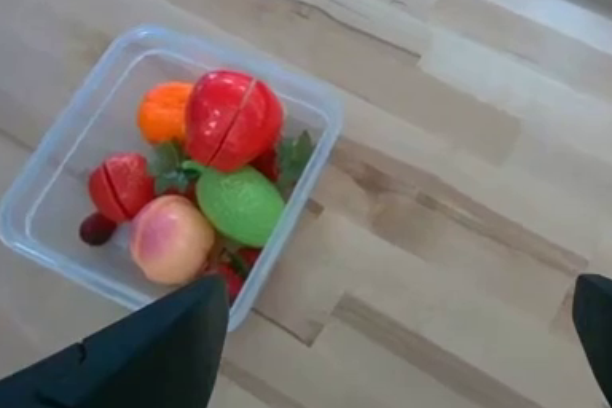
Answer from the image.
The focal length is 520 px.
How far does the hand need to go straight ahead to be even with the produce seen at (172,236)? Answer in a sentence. To be level with the produce seen at (172,236), the gripper must still advance 200 mm.
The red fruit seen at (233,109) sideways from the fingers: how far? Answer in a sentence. The TCP must translate sideways to align with the red fruit seen at (233,109), by 91 mm to the left.
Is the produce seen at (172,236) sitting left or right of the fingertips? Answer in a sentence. Horizontally, the produce seen at (172,236) is offset from the gripper to the left.
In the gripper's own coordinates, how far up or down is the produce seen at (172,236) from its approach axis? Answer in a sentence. The gripper's vertical error to the produce seen at (172,236), expressed in its own frame, is 74 mm down.
